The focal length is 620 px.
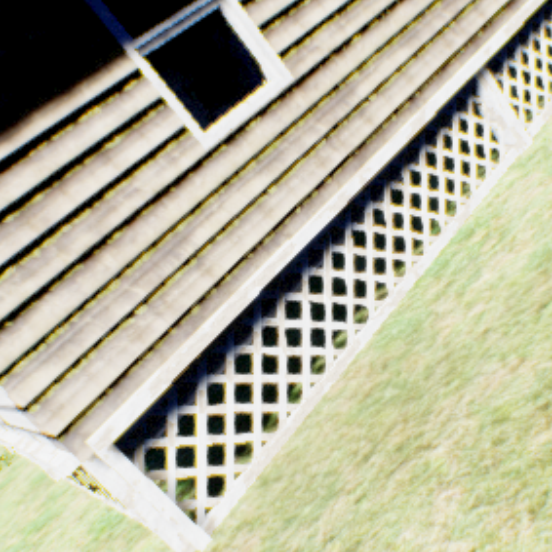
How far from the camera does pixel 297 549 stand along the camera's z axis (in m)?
3.37

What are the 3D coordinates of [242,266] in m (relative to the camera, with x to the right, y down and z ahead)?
(-0.23, -0.06, 4.61)

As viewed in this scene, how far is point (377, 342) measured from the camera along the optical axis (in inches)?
195

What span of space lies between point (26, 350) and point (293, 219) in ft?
7.00

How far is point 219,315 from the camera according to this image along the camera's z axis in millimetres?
4337

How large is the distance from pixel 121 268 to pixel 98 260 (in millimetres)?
153

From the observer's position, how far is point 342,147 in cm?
524

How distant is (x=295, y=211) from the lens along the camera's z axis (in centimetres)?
491

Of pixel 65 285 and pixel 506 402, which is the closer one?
pixel 506 402

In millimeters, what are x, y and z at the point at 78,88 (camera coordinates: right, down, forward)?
(-1265, -1199, 4278)

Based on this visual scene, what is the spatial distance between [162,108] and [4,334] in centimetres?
187

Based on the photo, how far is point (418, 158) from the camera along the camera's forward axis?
5764mm

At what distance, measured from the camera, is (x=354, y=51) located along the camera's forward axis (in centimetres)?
547

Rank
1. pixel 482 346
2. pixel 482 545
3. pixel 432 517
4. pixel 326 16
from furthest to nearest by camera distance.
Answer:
pixel 326 16
pixel 482 346
pixel 432 517
pixel 482 545

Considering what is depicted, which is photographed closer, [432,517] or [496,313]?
[432,517]

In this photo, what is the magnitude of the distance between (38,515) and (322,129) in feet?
19.1

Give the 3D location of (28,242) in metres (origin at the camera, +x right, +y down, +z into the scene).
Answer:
(-1.50, -0.18, 3.96)

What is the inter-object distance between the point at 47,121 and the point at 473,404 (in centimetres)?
313

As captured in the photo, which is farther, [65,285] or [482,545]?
[65,285]

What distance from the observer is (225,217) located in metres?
4.62

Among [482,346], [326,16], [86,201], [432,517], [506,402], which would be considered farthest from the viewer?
[326,16]

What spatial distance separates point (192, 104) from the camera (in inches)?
630

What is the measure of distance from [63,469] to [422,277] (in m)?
3.25
